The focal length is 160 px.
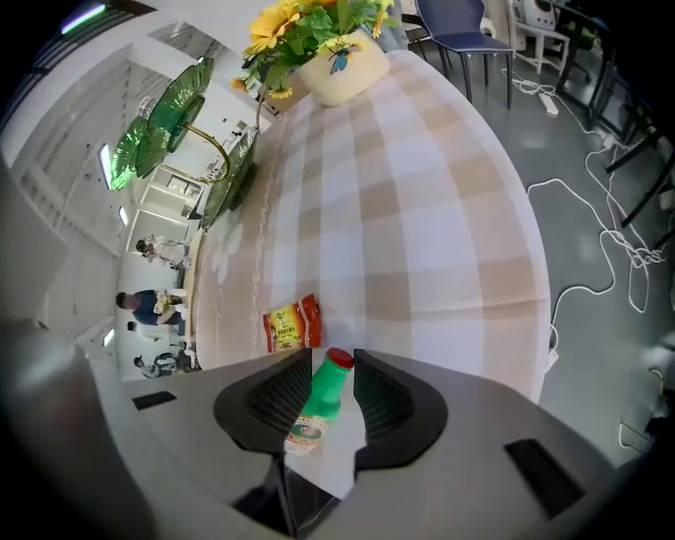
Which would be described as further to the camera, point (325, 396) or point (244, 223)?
point (244, 223)

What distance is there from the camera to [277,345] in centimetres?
14.7

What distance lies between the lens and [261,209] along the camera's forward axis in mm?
225

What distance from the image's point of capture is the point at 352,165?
13.4 centimetres

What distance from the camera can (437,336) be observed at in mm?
78

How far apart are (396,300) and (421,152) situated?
11.2 centimetres

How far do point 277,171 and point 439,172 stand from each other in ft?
0.738

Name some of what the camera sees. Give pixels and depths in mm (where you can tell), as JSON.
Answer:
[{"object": "stand", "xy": [162, 120]}, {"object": "bottle", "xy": [317, 406], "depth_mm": 106}]

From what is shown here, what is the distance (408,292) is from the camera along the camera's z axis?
0.301 feet

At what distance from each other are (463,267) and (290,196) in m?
0.189

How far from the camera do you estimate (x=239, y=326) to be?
0.685 ft

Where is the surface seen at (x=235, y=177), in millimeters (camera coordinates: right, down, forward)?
(-161, -152, 215)

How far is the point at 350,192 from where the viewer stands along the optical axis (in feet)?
0.426

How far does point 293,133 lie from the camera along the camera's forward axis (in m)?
0.222

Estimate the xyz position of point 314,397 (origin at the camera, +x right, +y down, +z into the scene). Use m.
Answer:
(-0.016, 0.102, 0.109)

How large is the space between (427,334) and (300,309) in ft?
0.326

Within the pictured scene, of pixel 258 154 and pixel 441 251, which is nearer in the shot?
pixel 441 251

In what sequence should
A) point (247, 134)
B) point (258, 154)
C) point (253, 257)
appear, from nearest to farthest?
point (253, 257), point (247, 134), point (258, 154)
